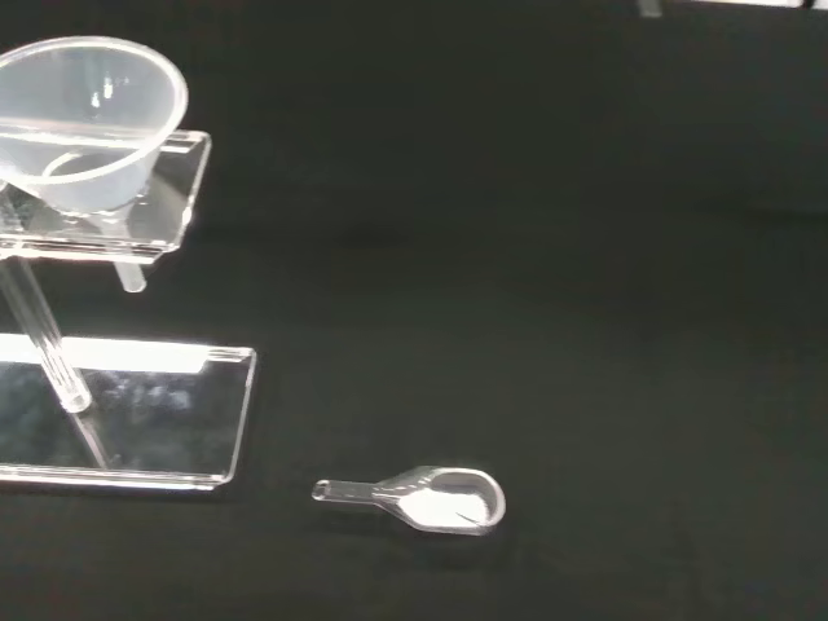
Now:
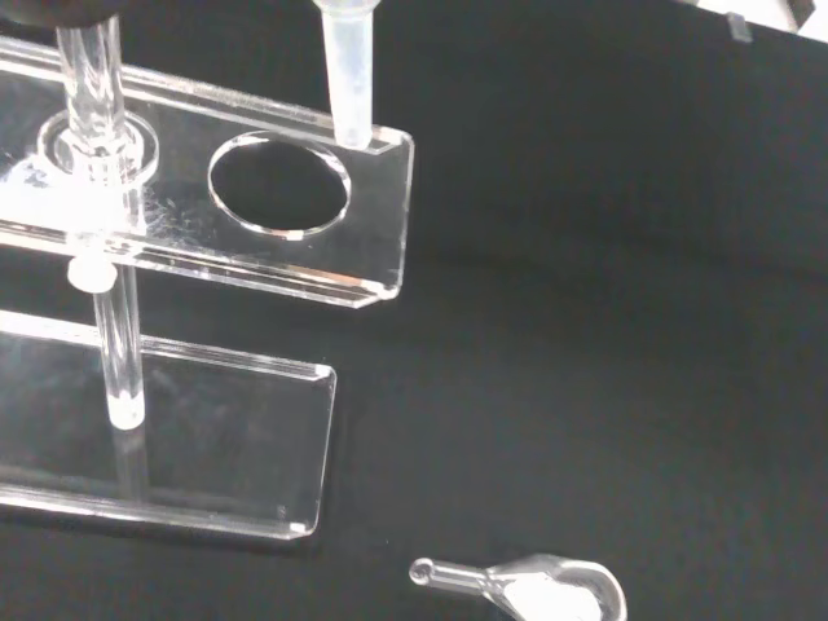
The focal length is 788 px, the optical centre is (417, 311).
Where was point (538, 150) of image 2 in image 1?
[449, 145]
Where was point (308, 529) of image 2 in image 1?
[226, 478]
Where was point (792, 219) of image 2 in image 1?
[698, 170]
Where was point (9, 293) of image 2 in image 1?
out of view
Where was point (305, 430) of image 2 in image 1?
[227, 399]
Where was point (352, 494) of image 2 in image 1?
[266, 447]
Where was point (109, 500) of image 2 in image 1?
[63, 468]
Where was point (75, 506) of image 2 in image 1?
[36, 475]
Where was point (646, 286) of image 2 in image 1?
[546, 247]
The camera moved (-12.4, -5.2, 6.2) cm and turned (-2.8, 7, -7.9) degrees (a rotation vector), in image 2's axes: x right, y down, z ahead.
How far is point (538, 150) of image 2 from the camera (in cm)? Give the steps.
Match in image 1: (449, 145)
Lens distortion: small
Without the rotation = (449, 145) rotated by (2.8, -7, 7.9) degrees = (378, 104)
Disparity in x = 378 − 538 = -160 px
Pixels from centre = 378 − 417 = -39 px
Depth = (focal length × move right − pixels from centre × move ahead) ÷ disparity = (788 × (-12.4) − (-39) × 6.2) ÷ (-160) = (-9771.2 − (-241.8)) ÷ (-160) = -9529.4 ÷ (-160) = 59.6 cm
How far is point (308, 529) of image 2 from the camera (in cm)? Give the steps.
Match in image 1: (226, 478)
Lens distortion: small
Without the rotation = (226, 478) rotated by (2.8, -7, 7.9) degrees = (103, 409)
Disparity in x = 103 − 308 = -205 px
Pixels from centre = 103 − 417 = -314 px
Depth = (focal length × move right − pixels from centre × move ahead) ÷ disparity = (788 × (-12.4) − (-314) × 6.2) ÷ (-205) = (-9771.2 − (-1946.8)) ÷ (-205) = -7824.4 ÷ (-205) = 38.2 cm
